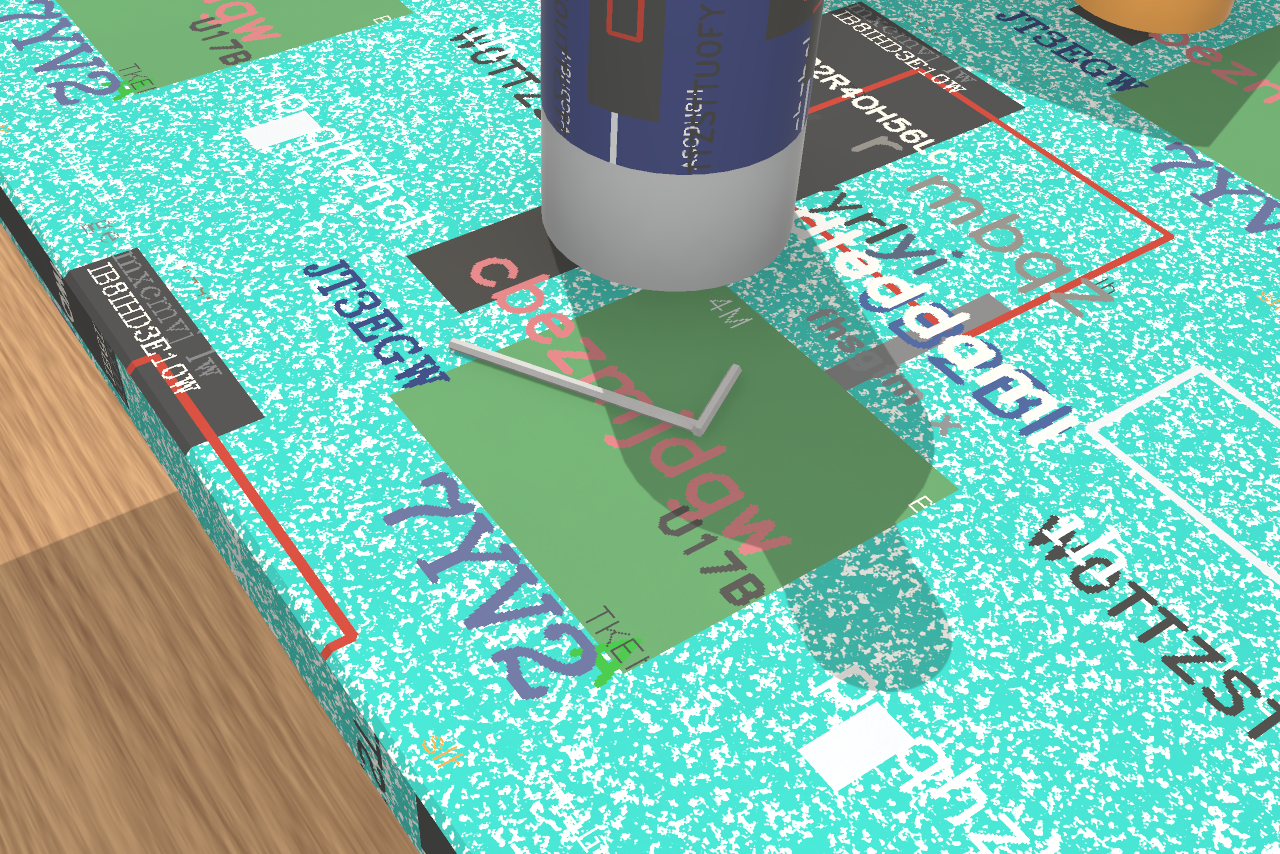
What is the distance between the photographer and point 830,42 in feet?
1.756

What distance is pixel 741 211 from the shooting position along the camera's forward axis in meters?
0.418

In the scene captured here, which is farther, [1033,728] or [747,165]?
[747,165]

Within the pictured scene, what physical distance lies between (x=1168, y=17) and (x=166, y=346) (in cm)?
36.8

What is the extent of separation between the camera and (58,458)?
130.2cm

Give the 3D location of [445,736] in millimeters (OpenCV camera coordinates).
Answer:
(-41, 66, 322)

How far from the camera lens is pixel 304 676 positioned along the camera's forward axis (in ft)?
1.189

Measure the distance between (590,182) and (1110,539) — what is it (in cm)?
16.6

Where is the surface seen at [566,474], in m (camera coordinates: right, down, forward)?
(-0.018, 0.012, 0.378)

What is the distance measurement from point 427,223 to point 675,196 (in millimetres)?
83

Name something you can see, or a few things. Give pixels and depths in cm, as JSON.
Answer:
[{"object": "hex key", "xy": [603, 393], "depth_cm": 39.6}]

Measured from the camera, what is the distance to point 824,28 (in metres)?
0.542

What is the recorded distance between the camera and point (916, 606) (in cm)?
35.3

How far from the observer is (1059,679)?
33.9cm

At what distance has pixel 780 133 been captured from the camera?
40.9cm

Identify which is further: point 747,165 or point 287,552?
point 747,165

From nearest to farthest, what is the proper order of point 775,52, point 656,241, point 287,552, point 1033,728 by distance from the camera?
point 1033,728 < point 287,552 < point 775,52 < point 656,241

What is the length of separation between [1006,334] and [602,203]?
119mm
